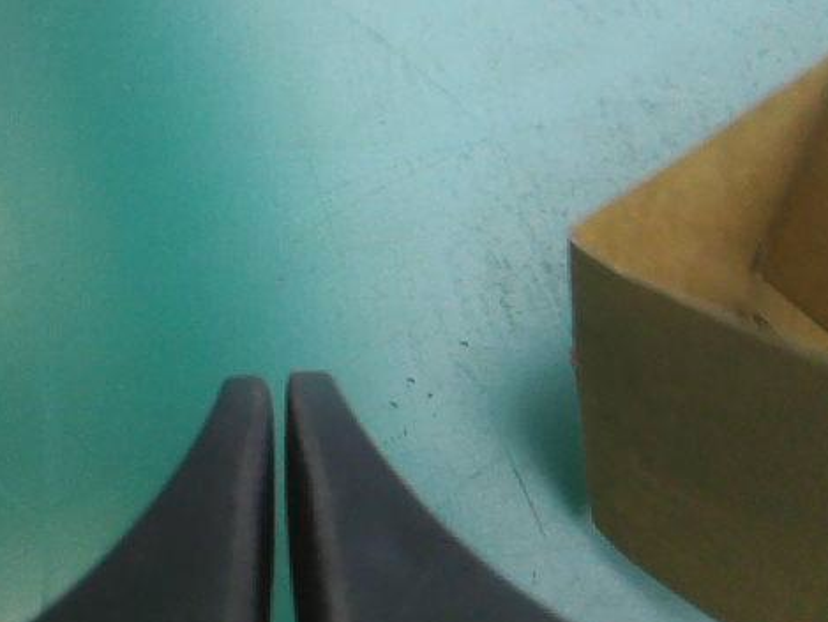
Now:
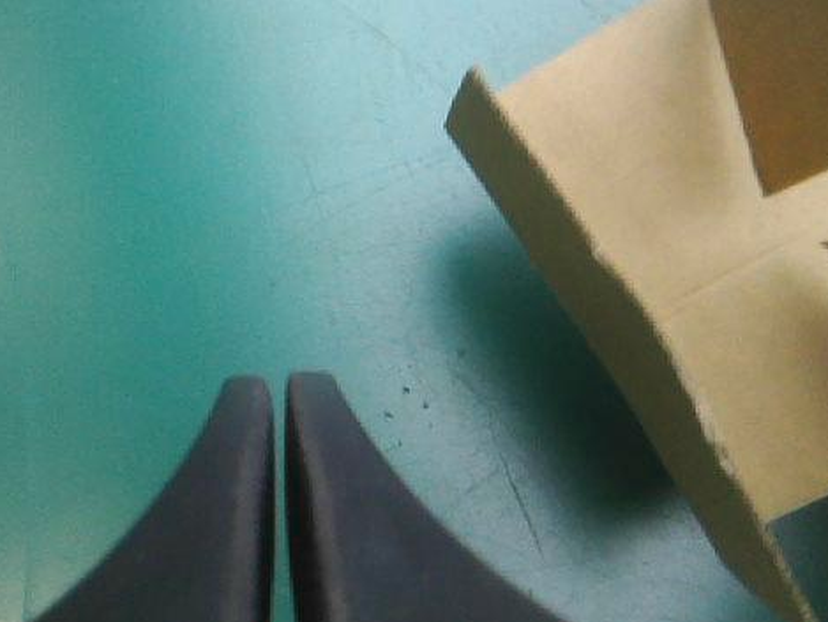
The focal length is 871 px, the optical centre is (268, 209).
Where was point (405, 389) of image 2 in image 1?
[409, 380]
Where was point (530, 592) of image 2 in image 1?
[535, 578]
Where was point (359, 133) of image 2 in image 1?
[361, 134]
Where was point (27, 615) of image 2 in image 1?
[40, 606]
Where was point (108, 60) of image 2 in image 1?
[117, 67]
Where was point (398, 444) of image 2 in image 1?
[403, 434]
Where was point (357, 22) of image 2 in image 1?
[358, 27]
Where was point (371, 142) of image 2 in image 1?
[374, 142]
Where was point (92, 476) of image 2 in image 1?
[103, 469]
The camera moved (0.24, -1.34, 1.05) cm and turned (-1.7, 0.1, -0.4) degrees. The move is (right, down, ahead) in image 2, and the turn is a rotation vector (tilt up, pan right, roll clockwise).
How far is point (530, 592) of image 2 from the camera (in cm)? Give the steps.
Same point in image 1: (535, 578)
Lens distortion: small
Without the rotation = (535, 578) rotated by (1.7, -0.1, 0.4) degrees = (528, 550)
Disparity in y = 550 - 592 = -42 px
Pixels from centre = 550 - 209 = 341 px
Depth = (focal length * move down - pixels from centre * move ahead) / disparity = (871 * (-1.34) - 341 * 1.05) / (-42) = (-1167.14 - 358.05) / (-42) = -1525.19 / (-42) = 36.3 cm
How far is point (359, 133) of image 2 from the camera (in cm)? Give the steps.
Same point in image 1: (361, 134)
Lens distortion: small
Without the rotation = (361, 134) rotated by (1.7, -0.1, 0.4) degrees = (360, 109)
Disparity in y = 109 - 133 = -24 px
Pixels from centre = 109 - 209 = -100 px
Depth = (focal length * move down - pixels from centre * move ahead) / disparity = (871 * (-1.34) - (-100) * 1.05) / (-24) = (-1167.14 - (-105)) / (-24) = -1062.14 / (-24) = 44.3 cm
